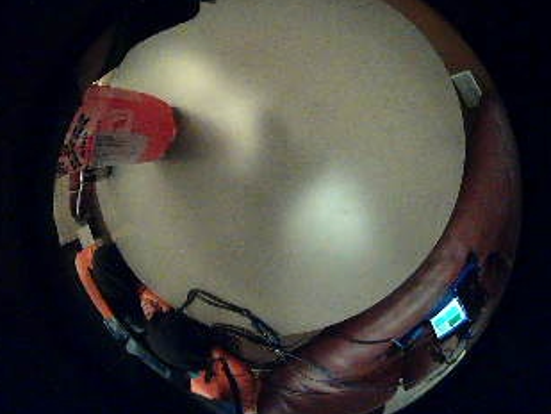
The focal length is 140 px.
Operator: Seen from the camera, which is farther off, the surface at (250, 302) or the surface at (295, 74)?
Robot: That's the surface at (250, 302).
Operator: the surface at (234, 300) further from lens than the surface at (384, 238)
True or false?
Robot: true
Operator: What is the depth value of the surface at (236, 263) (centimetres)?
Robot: Roughly 13.8 cm.
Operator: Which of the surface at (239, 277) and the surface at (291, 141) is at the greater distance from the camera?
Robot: The surface at (239, 277) is deeper.
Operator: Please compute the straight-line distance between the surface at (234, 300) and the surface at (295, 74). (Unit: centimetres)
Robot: Just about 25.3 cm.
